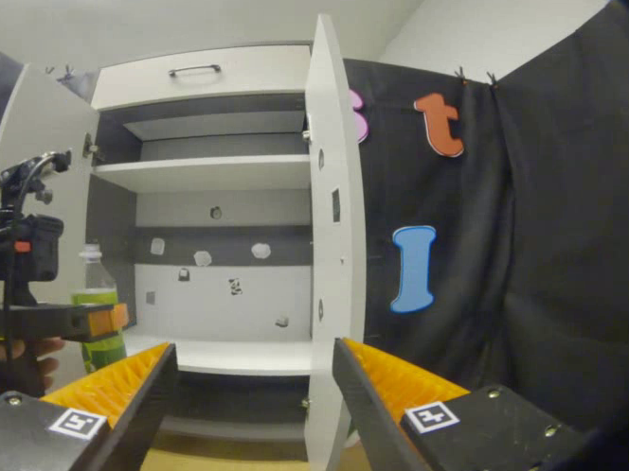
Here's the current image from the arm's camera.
| pixel (138, 390) vs pixel (336, 170) farther | pixel (336, 170) |
| distance between pixel (175, 13) and pixel (138, 390) (centimeters) | 247.0 |
| distance from pixel (198, 30) to pixel (188, 35) (centimeters) | 9.6 |
| distant one of pixel (198, 30), pixel (175, 13) | pixel (198, 30) |
| depth of pixel (188, 35) (centimeters) | 174.6 |
| depth of pixel (377, 290) (centimeters) | 100.9 |
| distance from camera to pixel (476, 53) (centimeters) | 118.9 |
